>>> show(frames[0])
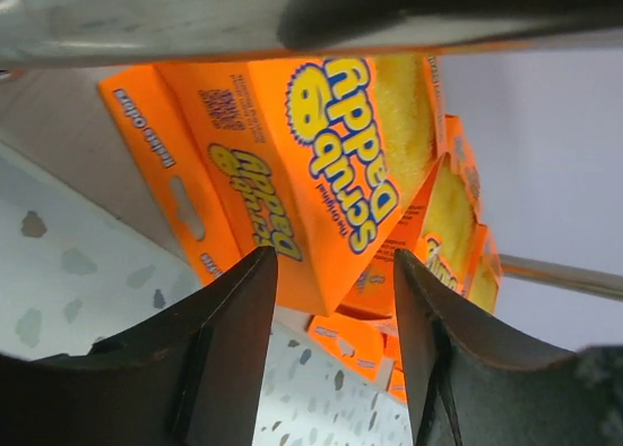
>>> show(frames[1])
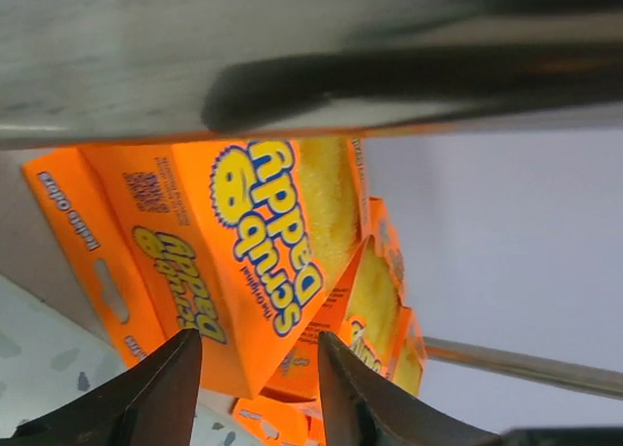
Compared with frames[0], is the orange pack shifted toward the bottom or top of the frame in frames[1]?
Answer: Bottom.
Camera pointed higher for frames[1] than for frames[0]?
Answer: Yes.
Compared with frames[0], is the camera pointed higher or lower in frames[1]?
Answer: Higher.
